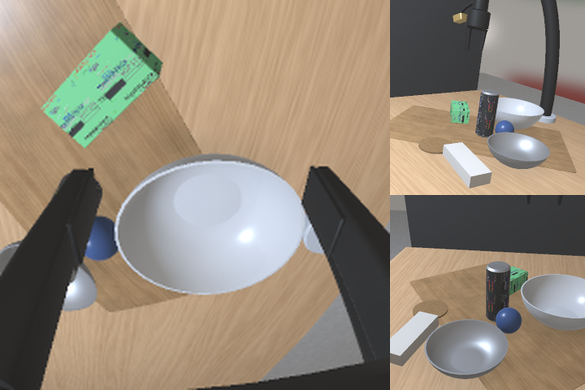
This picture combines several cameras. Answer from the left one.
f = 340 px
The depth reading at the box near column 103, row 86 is 0.27 metres.
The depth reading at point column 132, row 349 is 0.66 metres.
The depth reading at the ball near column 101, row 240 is 0.38 metres.
